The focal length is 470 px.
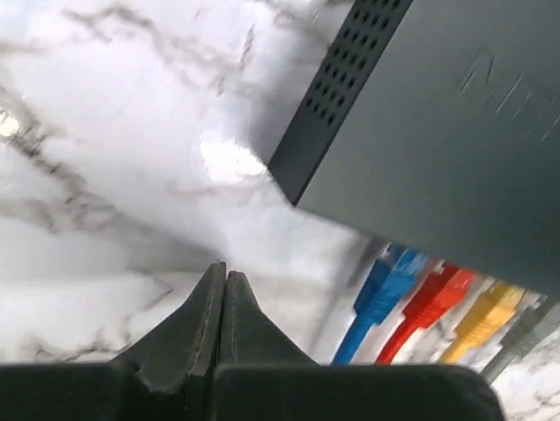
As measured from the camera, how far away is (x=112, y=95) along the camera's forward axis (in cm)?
11.9

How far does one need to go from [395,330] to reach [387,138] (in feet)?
0.313

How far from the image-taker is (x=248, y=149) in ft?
0.454

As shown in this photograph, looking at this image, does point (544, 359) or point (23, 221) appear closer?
point (23, 221)

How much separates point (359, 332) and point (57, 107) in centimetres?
12.3

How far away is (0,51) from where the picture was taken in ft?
0.347

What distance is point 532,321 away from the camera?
0.203 meters

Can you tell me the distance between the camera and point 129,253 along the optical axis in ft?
0.468

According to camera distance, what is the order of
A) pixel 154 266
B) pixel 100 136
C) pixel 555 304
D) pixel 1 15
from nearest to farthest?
pixel 1 15 < pixel 100 136 < pixel 154 266 < pixel 555 304

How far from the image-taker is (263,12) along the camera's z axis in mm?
121

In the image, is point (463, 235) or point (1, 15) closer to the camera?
point (1, 15)

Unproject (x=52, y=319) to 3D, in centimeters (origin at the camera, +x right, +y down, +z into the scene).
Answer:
(-7.3, 3.5, 14.5)

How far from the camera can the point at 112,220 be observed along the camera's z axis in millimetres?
135

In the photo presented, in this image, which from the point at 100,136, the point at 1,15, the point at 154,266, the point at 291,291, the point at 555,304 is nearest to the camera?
the point at 1,15

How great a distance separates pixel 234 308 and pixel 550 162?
0.105 metres

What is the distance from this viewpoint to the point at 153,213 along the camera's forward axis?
5.45 inches

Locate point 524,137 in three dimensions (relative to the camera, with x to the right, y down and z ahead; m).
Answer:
(0.068, -0.020, 0.136)

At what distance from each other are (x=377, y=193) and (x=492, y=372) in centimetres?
13.5

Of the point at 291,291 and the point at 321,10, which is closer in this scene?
the point at 321,10

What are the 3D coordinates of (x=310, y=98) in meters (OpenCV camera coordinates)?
(0.008, -0.031, 0.132)

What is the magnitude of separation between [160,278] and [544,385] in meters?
0.229

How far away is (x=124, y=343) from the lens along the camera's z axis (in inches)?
6.25

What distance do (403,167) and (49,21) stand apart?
3.72 inches
